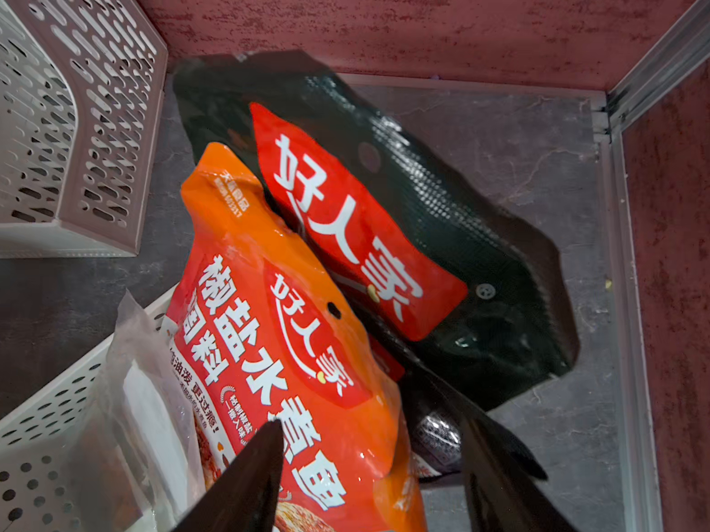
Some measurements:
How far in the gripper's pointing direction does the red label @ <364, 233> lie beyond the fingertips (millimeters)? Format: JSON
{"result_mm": 42}
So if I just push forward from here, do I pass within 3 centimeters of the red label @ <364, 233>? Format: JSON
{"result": false}
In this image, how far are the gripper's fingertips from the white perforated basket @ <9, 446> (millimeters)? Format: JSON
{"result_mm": 342}
